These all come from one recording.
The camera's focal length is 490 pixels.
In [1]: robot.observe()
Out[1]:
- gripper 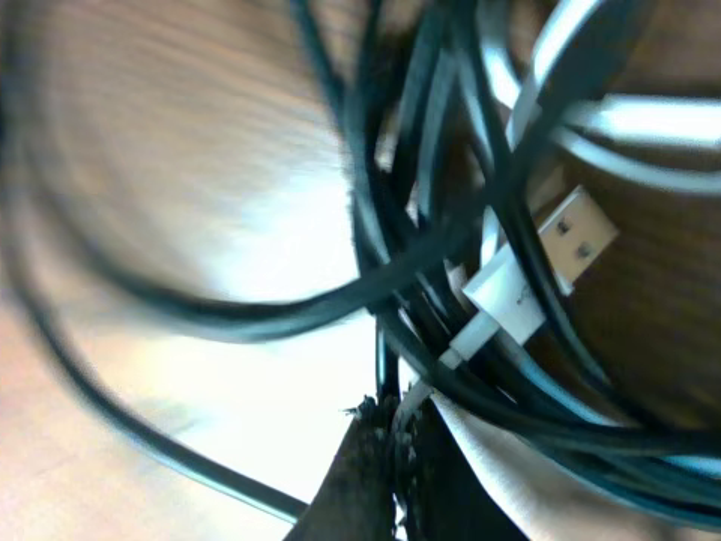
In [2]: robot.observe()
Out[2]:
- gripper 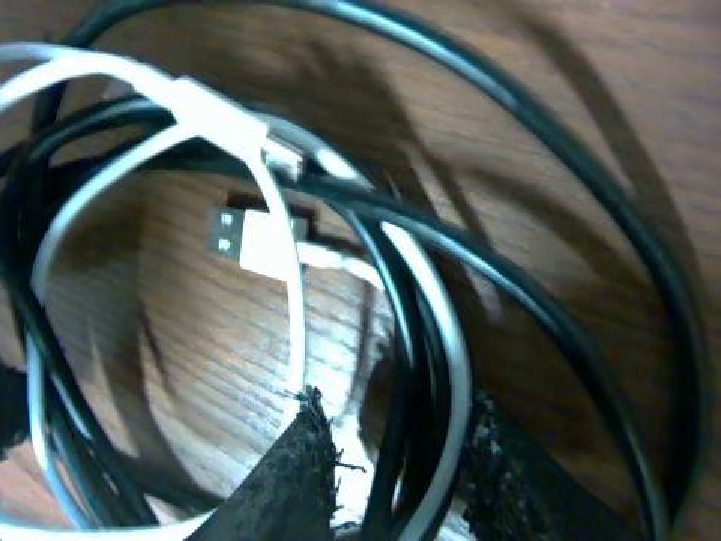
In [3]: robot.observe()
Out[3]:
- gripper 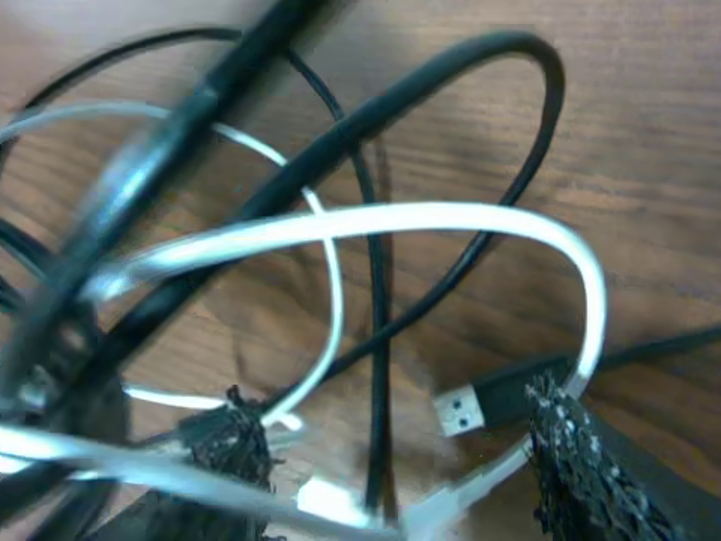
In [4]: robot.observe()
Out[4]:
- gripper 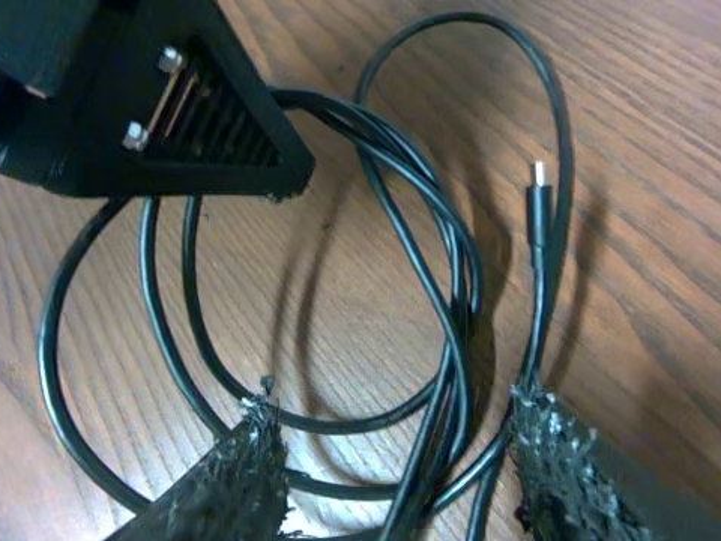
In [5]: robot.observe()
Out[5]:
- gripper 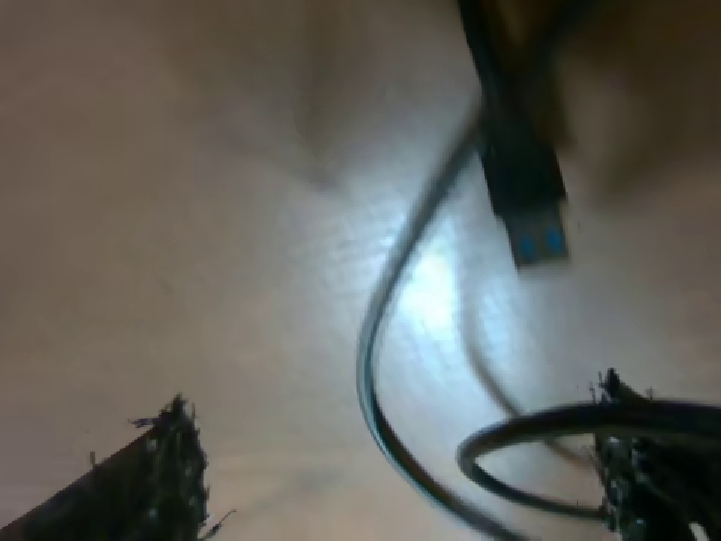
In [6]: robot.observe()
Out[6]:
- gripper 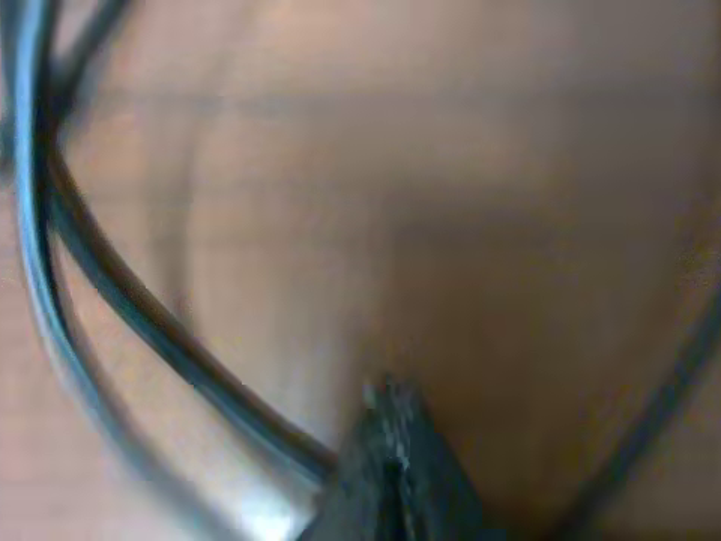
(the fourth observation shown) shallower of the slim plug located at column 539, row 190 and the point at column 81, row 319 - the slim plug located at column 539, row 190
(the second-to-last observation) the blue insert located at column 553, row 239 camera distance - 0.124 m
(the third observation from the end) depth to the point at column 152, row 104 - 0.123 m
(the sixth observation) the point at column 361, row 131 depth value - 0.104 m
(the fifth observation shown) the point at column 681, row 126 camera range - 0.106 m
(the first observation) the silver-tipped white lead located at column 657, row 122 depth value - 0.081 m
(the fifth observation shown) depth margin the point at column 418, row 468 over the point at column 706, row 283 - 0.060 m
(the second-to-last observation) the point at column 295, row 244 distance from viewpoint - 0.142 m
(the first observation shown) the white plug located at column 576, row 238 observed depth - 0.088 m
